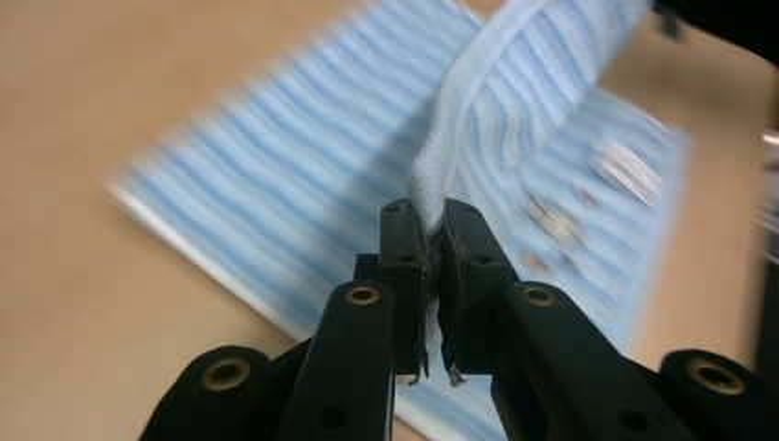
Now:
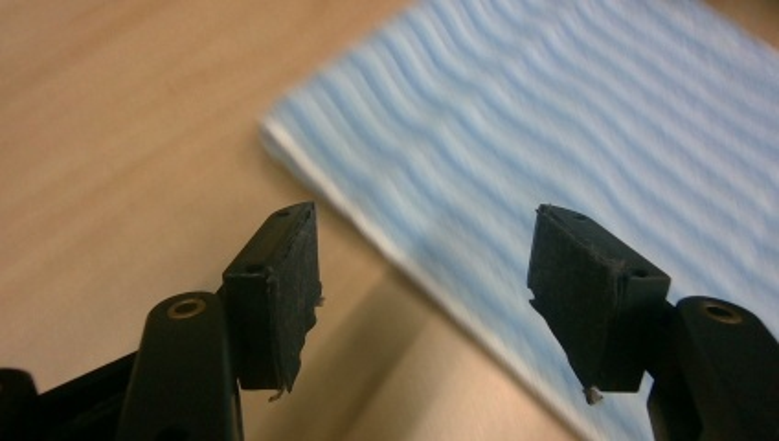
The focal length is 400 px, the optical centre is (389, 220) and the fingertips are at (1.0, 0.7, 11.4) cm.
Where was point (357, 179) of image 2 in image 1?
[211, 237]
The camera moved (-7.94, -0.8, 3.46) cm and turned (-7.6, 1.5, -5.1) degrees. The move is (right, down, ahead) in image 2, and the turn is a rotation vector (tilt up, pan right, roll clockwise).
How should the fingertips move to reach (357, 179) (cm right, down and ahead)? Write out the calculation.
In image 1: (211, 237)
Lens distortion: small
Corrected for the turn = (211, 237) rotated by (7.6, -1.5, 5.1) degrees = (199, 167)
Shift in x = 199 - 357 = -158 px
Pixels from centre = 199 - 389 = -190 px
Depth = (focal length * move right - pixels from centre * move ahead) / shift = (400 * (-7.94) - (-190) * 3.46) / (-158) = (-3176 - (-657.4)) / (-158) = -2518.6 / (-158) = 15.9 cm
Right of the camera = (x - centre x) * depth / focal length = (357 - 389) * 15.9 / 400 = -1.3 cm
Down from the camera = (y - centre y) * depth / focal length = (179 - 220) * 15.9 / 400 = -1.6 cm
From the fingertips = (right, down, depth) - fingertips = (-1.3, -1.6, 15.9) - (1.0, 0.7, 11.4) = (-2.3, -2.3, 4.5) cm
If I closed now, would that point be between the fingertips? no
